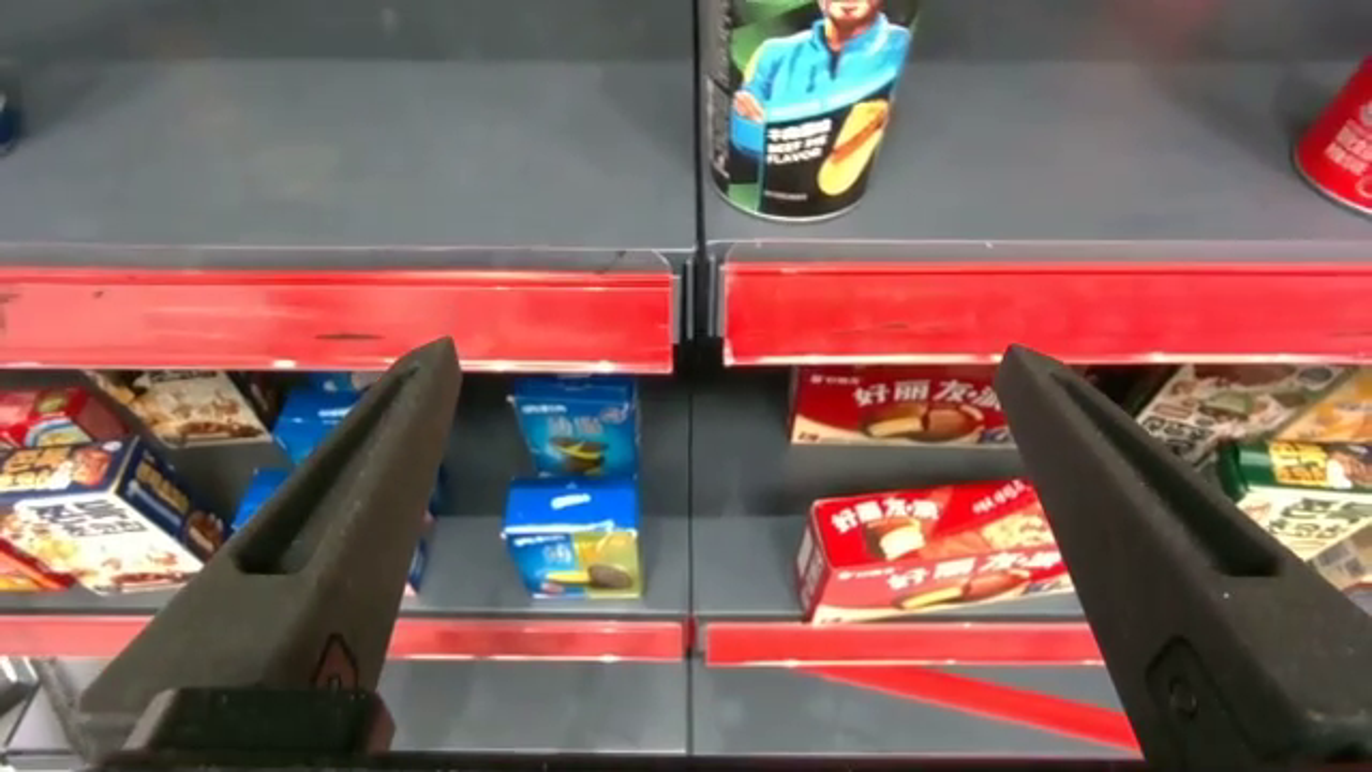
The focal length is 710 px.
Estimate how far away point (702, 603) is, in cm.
58.9
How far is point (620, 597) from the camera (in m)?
0.583
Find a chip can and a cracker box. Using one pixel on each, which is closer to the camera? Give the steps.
Chip can: pixel (802, 65), depth ≈ 23.2 cm
Cracker box: pixel (907, 550), depth ≈ 50.9 cm
Compare the depths: 23.2 < 50.9
Closer to the camera: chip can
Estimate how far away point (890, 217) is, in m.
0.283
